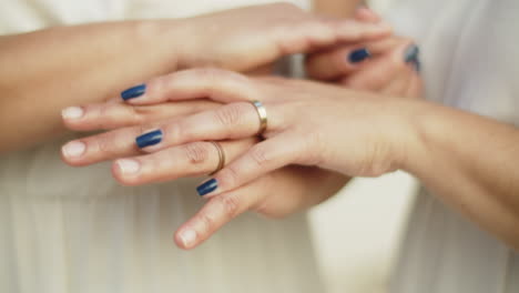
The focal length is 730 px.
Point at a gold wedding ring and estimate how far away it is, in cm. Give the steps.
Location: (261, 115)
Opposite edges: (256, 100), (263, 132)
Apparent span = sqrt((263 - 256)**2 + (132 - 100)**2) = 33 px
Real span ~ 1.9 cm
Distance = focal length * real span / apparent span = 730 * 1.9 / 33 = 42.0 cm
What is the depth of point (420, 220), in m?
0.505
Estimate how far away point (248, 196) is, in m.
0.423
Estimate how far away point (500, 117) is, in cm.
43.9
